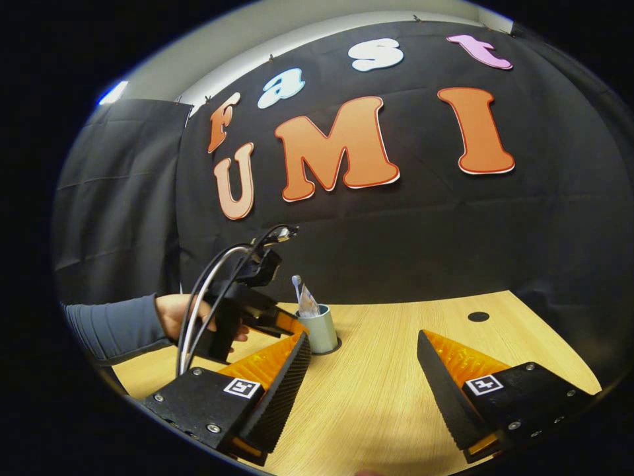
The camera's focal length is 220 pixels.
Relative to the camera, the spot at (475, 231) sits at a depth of 39.8 cm.
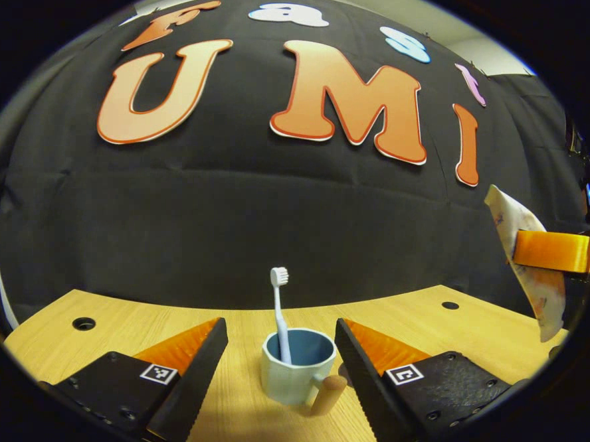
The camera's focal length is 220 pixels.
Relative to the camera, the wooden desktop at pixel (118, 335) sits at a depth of 22.9 cm.
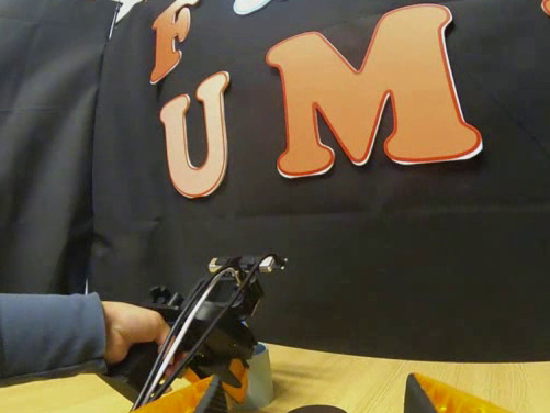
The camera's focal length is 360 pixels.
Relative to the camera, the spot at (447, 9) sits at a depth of 41.2 cm.
